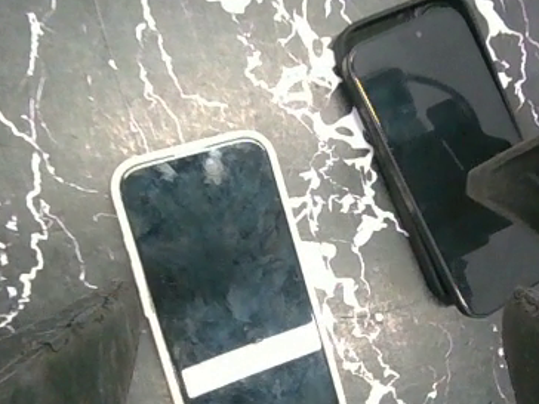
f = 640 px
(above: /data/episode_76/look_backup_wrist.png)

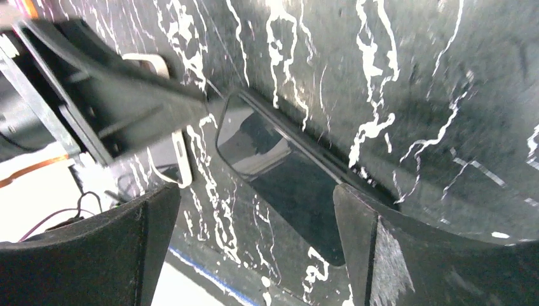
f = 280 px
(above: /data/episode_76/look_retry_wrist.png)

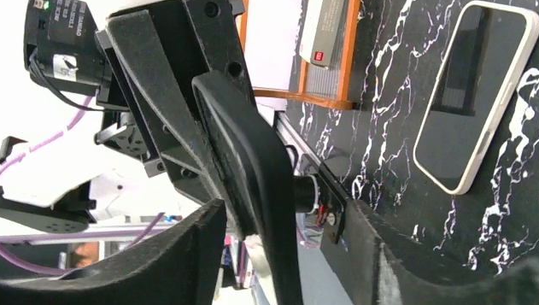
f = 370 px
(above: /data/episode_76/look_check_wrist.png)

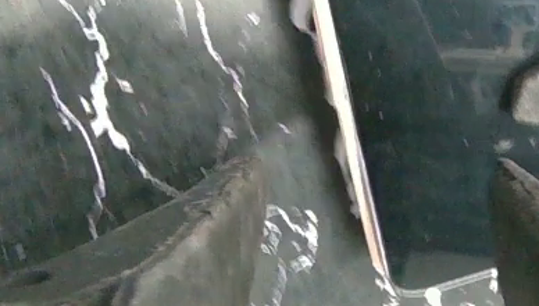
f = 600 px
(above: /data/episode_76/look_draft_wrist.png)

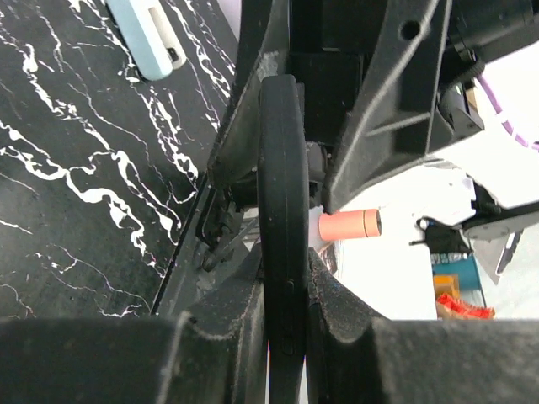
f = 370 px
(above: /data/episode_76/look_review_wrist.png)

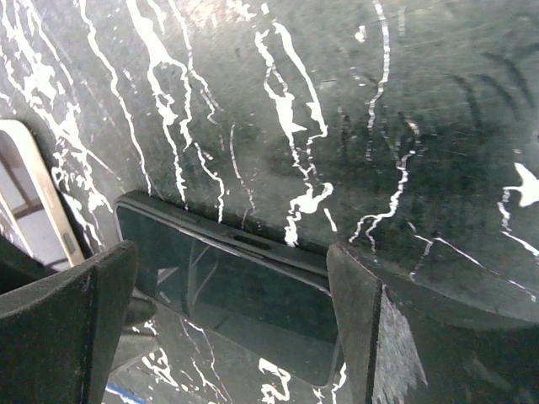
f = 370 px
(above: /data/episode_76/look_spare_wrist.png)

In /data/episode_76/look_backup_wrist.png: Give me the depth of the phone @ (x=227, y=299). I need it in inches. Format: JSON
{"estimate_in": 11.7}
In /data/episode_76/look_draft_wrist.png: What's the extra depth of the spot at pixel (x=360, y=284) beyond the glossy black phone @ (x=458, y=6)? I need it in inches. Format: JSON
{"estimate_in": 3.1}
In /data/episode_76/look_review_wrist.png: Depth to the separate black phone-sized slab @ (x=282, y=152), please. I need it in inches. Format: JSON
{"estimate_in": 3.4}
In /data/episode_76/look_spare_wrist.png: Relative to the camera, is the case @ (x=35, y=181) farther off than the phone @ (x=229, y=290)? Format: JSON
{"estimate": true}
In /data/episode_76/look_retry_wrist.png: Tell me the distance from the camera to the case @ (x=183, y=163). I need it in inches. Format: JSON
{"estimate_in": 12.3}
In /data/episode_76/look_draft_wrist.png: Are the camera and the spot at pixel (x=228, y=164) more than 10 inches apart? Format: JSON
{"estimate": false}
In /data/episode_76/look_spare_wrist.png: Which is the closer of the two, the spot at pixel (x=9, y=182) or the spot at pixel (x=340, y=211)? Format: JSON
{"estimate": "spot at pixel (x=340, y=211)"}
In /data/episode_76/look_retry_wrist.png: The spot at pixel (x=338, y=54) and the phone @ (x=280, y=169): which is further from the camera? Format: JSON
{"estimate": "phone @ (x=280, y=169)"}
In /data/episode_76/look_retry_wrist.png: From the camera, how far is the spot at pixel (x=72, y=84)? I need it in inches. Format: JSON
{"estimate_in": 7.0}
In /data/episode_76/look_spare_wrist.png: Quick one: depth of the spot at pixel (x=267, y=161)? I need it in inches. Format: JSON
{"estimate_in": 6.3}
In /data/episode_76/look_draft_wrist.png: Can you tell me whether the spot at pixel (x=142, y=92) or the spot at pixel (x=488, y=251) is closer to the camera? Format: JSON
{"estimate": "spot at pixel (x=142, y=92)"}
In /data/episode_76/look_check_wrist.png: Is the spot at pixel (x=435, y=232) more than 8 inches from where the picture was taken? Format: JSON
{"estimate": true}
